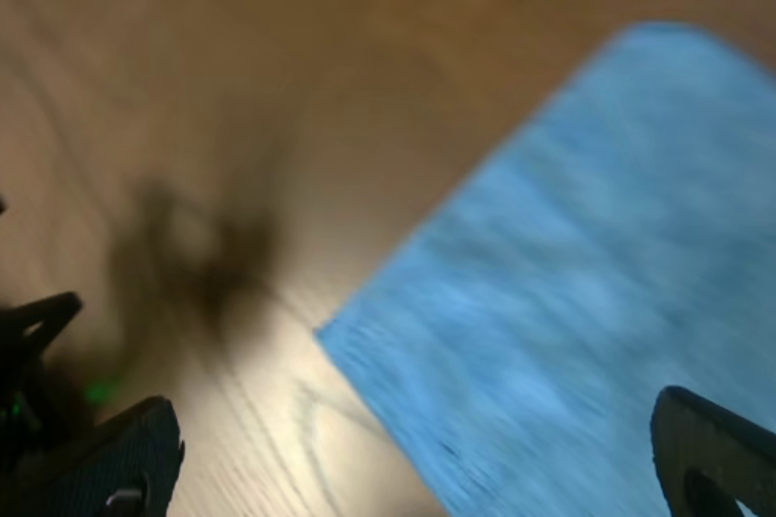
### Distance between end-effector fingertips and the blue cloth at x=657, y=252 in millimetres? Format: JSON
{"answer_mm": 242}

